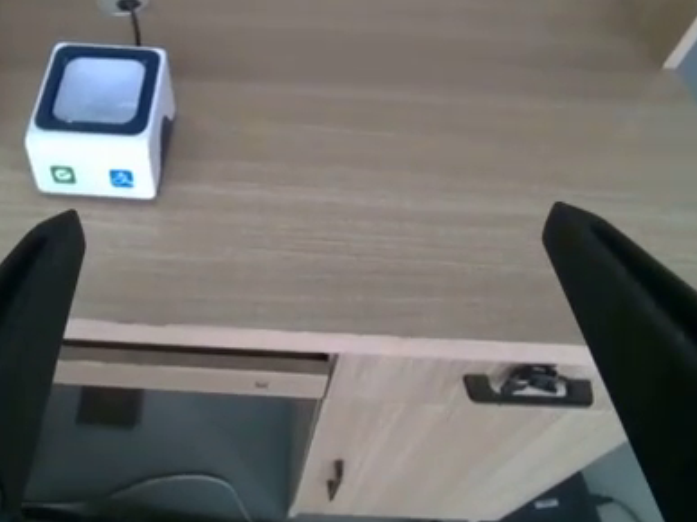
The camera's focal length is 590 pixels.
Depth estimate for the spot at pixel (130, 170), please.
I'd say 42.8 cm.
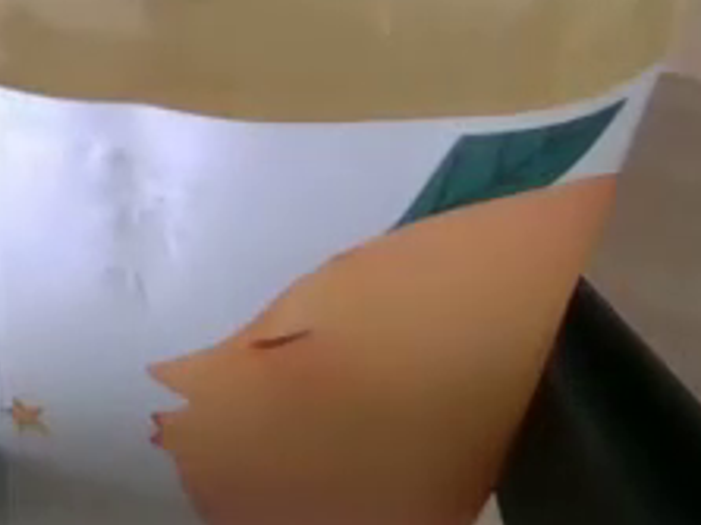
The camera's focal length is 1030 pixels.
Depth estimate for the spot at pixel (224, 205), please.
I'd say 6.9 cm.
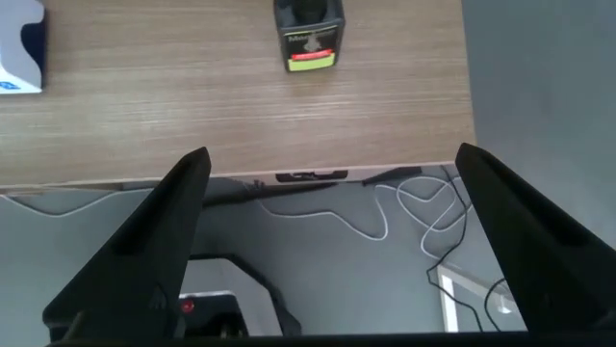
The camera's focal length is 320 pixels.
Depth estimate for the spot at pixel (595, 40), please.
I'd say 119.5 cm.
